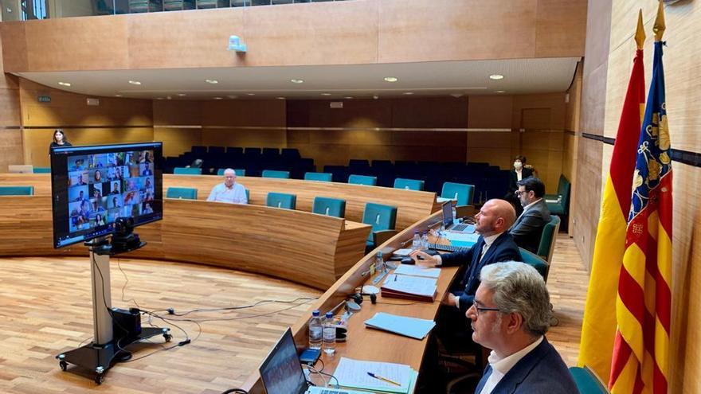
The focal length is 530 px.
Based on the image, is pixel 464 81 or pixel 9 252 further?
pixel 464 81

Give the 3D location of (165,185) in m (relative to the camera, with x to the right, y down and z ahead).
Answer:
(-3.09, -0.19, 8.82)

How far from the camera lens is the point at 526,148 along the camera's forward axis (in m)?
12.9

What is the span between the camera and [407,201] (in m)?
6.86

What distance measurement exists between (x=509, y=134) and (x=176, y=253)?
29.8 feet

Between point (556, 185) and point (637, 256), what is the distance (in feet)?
35.8

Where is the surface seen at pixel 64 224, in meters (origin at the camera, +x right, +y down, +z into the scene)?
(-1.91, 0.19, 3.52)

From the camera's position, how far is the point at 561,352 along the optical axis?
4191mm

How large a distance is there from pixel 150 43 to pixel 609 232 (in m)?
8.44

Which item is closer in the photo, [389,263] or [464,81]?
[389,263]

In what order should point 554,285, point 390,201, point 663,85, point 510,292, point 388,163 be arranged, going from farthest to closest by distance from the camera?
point 388,163
point 390,201
point 554,285
point 663,85
point 510,292

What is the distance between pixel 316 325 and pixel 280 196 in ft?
15.9

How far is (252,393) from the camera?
6.42 feet

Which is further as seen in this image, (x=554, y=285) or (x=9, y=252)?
(x=9, y=252)

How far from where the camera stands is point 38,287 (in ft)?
19.4

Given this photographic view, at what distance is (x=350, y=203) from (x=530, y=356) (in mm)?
5692

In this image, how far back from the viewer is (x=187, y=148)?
53.4ft

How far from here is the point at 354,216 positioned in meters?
7.34

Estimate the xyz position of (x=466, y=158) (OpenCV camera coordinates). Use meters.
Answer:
(3.02, -0.99, 13.75)

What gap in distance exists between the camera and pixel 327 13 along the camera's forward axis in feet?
26.5

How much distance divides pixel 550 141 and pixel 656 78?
35.7 ft

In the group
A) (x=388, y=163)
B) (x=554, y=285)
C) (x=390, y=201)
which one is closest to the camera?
(x=554, y=285)

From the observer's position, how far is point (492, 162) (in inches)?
527
